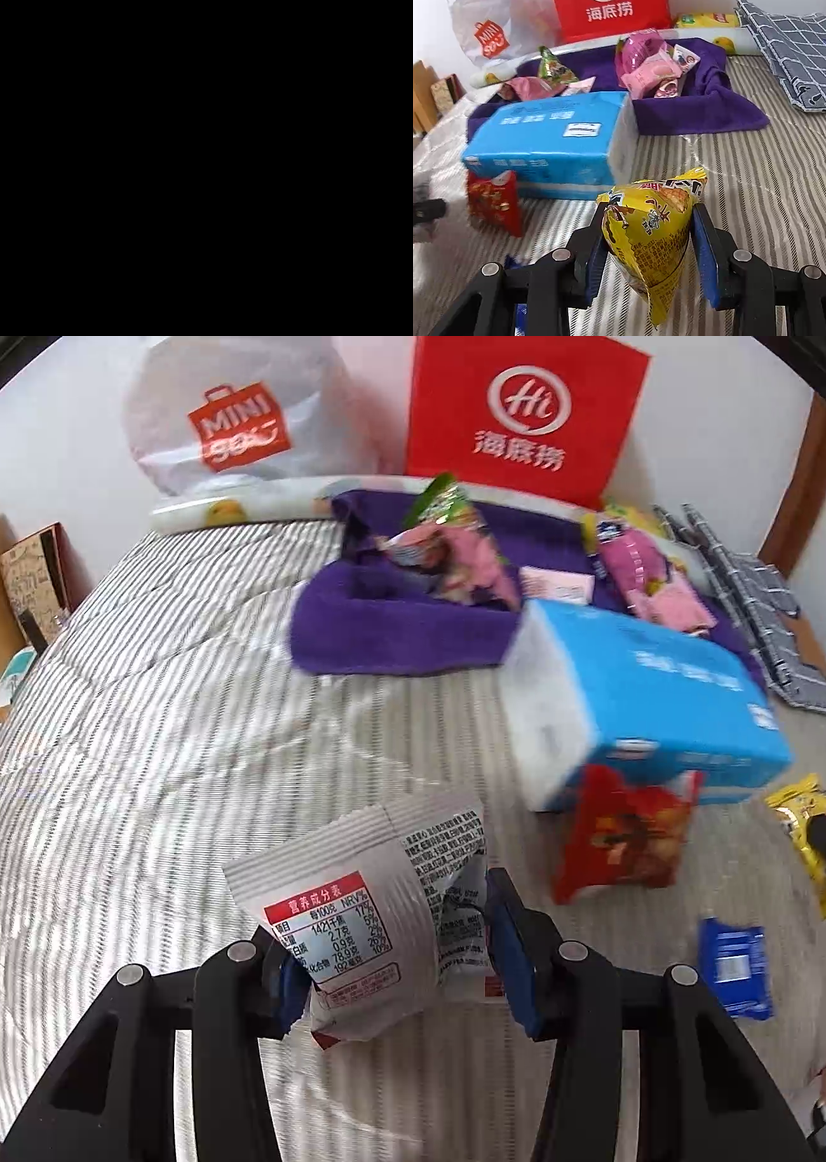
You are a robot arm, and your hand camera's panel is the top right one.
Input: Report the depth value at the white plastic bag seen at (490,15). Use inches. Tell me briefly.
Output: About 15.1in.
Input: How far is the point at (710,164) away from the folded checked cloth seen at (824,58) (inches)? Tell me briefly.
Output: About 11.2in, straight-line.
Input: The purple cloth tray seen at (698,112) is how far from the camera (inches)? Tell me briefly.
Output: Maybe 8.5in.
Input: Distance of the yellow snack packet seen at (653,230) from the lens (inches)? Tell me briefly.
Output: Approximately 3.5in.
Input: What's the range from the camera to the point at (803,36) (inches)? Tell me briefly.
Output: Close to 11.0in.
Input: Along the viewing direction, how far away is the folded checked cloth seen at (824,58) (inches)? Tell me briefly.
Output: Estimated at 9.5in.
